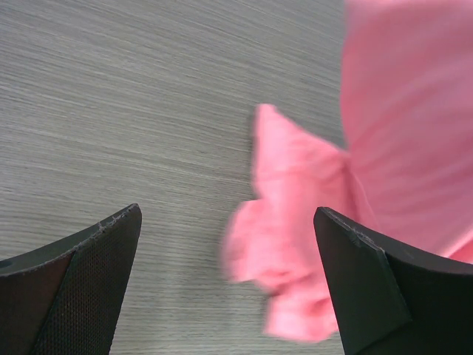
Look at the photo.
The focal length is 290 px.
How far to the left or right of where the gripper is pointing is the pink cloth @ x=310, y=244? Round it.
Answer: right: 8 cm
